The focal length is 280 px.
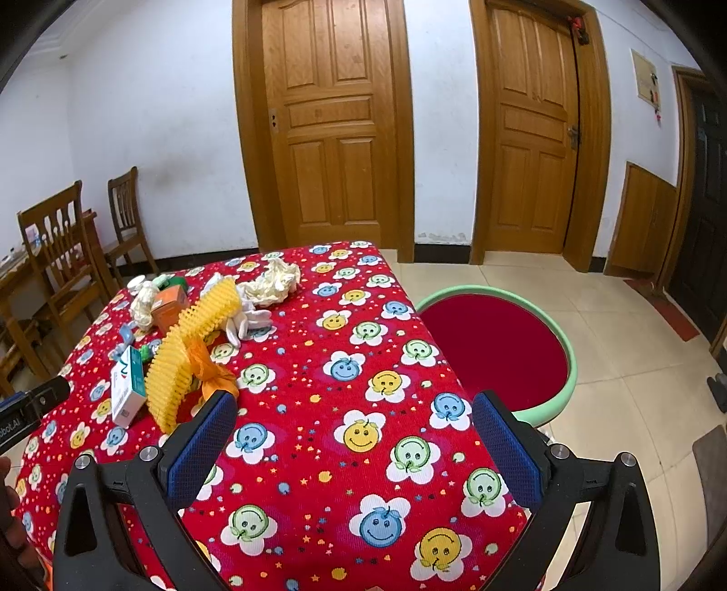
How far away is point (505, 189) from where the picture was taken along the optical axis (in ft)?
5.006

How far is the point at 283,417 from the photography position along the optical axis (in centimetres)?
21.4

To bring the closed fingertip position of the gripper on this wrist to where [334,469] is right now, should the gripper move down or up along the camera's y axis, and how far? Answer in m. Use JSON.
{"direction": "down", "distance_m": 0.074}

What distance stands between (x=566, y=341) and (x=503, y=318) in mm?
118

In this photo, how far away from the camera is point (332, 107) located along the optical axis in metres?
1.346

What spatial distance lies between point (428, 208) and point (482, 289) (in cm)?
121.3

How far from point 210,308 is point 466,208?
151.1cm

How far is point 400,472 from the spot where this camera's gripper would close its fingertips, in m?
0.087

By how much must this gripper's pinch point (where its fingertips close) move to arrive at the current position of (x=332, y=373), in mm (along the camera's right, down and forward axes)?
(-24, 20, 124)

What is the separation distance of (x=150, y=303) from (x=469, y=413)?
1.319 feet

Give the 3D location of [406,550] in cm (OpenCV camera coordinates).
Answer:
(3.0, 14.3, 12.1)

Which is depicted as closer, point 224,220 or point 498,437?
point 498,437

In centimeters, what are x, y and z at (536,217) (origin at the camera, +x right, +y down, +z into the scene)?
(125.2, -65.7, 160.0)

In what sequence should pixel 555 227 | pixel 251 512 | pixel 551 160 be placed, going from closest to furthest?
pixel 251 512 → pixel 551 160 → pixel 555 227

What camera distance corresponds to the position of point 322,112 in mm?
1370

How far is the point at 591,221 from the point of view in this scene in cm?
133.7

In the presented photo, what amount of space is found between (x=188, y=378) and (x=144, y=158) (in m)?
2.116

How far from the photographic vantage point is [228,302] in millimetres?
273

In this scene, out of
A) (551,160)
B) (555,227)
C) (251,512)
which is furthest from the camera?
(555,227)

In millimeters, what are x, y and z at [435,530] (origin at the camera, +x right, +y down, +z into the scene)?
(48, 135, 129)

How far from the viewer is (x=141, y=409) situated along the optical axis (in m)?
0.211

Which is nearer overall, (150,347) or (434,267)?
(150,347)

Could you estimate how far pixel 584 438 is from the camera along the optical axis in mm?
630

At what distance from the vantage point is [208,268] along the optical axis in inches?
18.77

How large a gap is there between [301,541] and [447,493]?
0.099 metres

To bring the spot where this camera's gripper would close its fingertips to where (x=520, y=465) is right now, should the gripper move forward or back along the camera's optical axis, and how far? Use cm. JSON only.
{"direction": "back", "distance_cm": 6.5}

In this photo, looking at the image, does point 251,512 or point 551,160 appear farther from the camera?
point 551,160
